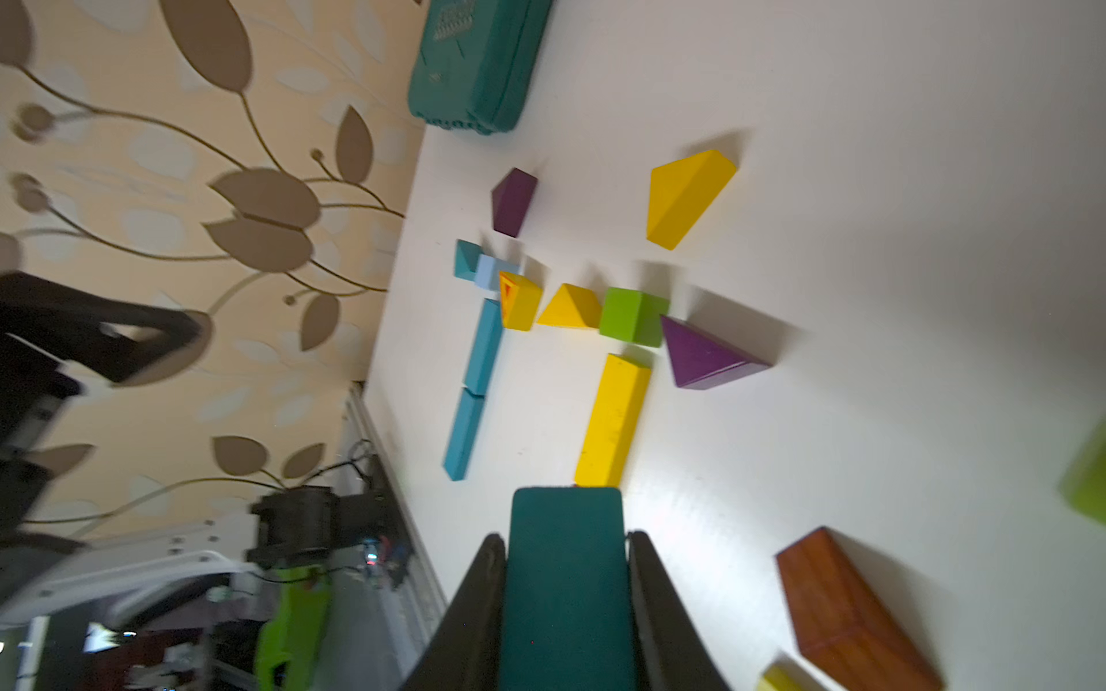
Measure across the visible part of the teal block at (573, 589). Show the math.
Physical size ~ 2.5 cm
Edge pixels: (506, 589), (629, 589)
Size in the image = 629 - 506 = 123 px
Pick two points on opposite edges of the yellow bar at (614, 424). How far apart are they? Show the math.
Physical size ~ 3.1 cm
Edge pixels: (590, 418), (634, 430)
Size in the image = sqrt((634 - 590)**2 + (430 - 418)**2) = 46 px
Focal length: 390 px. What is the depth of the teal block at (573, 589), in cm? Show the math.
Depth = focal length * physical size / size in the image = 390 * 2.5 / 123 = 7.9 cm
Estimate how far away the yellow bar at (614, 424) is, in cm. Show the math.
Depth = focal length * physical size / size in the image = 390 * 3.1 / 46 = 26.3 cm
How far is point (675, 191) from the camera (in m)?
0.227
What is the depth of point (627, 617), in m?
0.077
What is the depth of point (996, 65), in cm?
15.1
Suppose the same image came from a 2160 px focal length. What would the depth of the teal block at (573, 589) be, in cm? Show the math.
Depth = focal length * physical size / size in the image = 2160 * 2.5 / 123 = 43.9 cm
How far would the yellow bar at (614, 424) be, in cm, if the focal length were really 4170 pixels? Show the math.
Depth = focal length * physical size / size in the image = 4170 * 3.1 / 46 = 281.0 cm
